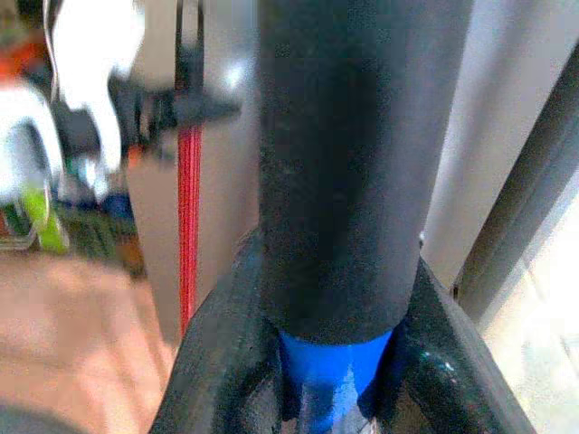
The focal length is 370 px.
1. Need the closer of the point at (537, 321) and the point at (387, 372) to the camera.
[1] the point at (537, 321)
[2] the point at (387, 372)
2
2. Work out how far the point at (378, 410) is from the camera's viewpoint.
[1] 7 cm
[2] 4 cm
1
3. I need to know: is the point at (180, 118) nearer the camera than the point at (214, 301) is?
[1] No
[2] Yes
1
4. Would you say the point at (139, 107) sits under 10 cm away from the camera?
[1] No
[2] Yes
1
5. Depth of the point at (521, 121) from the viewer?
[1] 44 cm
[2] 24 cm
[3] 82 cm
1
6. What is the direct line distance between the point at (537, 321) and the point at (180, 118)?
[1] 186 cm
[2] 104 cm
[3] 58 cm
3
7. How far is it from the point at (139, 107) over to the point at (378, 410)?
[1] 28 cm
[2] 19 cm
1
